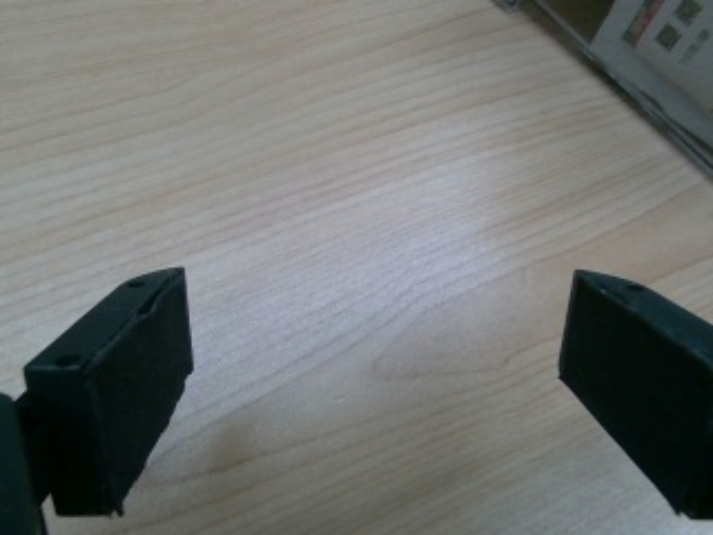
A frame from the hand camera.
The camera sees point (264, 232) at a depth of 14.4 cm.
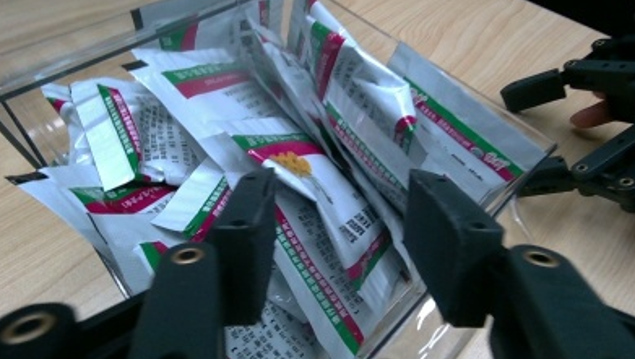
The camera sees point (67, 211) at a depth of 8.8 cm.
